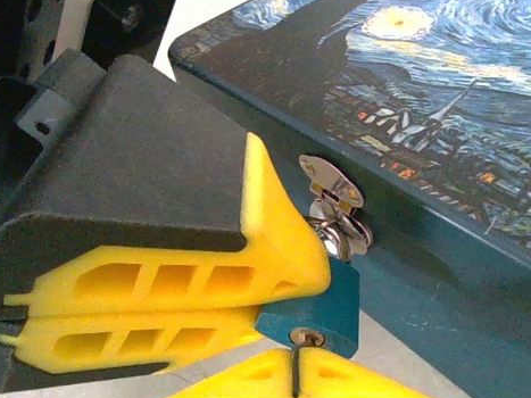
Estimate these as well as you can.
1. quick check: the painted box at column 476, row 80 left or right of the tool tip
right
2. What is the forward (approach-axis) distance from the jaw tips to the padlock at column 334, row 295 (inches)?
~0.8in
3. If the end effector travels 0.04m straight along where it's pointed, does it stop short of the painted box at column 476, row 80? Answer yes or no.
yes
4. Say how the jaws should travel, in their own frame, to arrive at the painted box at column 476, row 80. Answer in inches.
right by 2.0in / up by 1.9in / forward by 2.2in
